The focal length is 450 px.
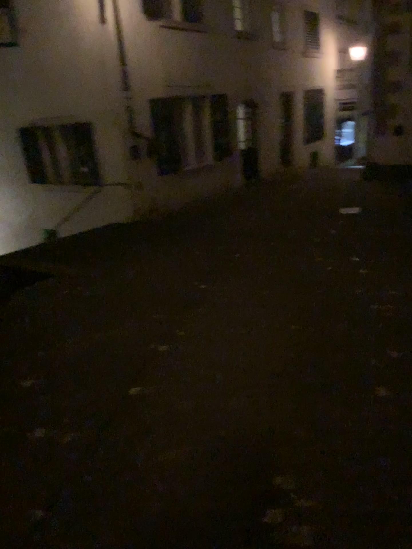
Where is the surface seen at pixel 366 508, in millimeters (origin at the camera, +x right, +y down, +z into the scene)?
(694, 1029, 1950)

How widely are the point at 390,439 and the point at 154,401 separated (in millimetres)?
1498

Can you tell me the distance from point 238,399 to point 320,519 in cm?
112

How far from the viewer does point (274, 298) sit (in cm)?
493

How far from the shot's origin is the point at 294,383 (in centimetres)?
310

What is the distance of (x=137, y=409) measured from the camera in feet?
9.86

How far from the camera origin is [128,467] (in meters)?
2.41

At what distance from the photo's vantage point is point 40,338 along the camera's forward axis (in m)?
4.34

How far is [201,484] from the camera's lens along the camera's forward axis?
2209 millimetres

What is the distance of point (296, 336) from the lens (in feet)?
12.7

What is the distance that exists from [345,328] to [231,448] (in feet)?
6.03

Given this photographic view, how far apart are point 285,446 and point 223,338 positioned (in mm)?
1671

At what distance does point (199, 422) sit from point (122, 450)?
19.1 inches

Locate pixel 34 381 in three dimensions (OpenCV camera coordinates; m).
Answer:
(-1.31, 0.87, 3.48)

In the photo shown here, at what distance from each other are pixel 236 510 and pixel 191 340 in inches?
83.9

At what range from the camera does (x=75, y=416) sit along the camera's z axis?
117 inches

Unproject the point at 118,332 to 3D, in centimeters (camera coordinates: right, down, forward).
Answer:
(-85, 62, 443)

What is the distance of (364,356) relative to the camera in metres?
3.35
